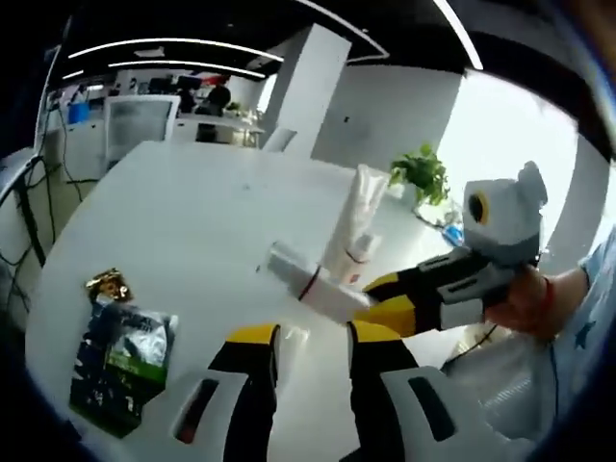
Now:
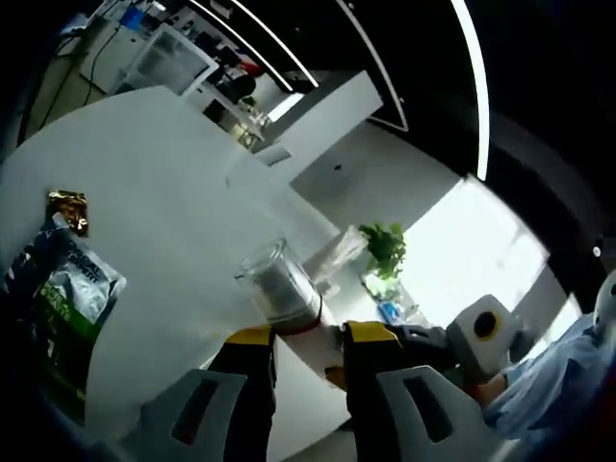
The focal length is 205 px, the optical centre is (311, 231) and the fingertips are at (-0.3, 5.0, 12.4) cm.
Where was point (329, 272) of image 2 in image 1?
[366, 222]
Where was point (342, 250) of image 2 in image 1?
[366, 194]
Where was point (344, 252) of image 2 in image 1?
[369, 195]
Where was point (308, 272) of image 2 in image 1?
[344, 231]
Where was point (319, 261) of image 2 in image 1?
[349, 216]
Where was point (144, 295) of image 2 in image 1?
[199, 319]
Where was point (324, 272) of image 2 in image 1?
[361, 224]
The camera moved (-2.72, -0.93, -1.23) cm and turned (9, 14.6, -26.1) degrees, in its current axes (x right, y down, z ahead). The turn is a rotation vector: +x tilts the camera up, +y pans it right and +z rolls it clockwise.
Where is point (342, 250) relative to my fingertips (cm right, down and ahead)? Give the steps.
In image 1: (366, 194)
Lens distortion: too large to triangulate
Estimated depth ≈ 26.3 cm
Right of the camera ≈ 4.0 cm
Down from the camera ≈ 2.6 cm
Offset = (right, down, depth) - fingertips = (4.0, 2.6, 26.3) - (-0.3, 5.0, 12.4) = (4.3, -2.4, 13.9) cm
Between the fingers? no
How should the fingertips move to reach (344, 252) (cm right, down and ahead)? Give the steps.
In image 1: (369, 195)
Lens distortion: too large to triangulate
Estimated depth ≈ 26.8 cm
Right of the camera ≈ 4.3 cm
Down from the camera ≈ 2.9 cm
Offset = (right, down, depth) - fingertips = (4.3, 2.9, 26.8) - (-0.3, 5.0, 12.4) = (4.6, -2.1, 14.4) cm
Between the fingers? no
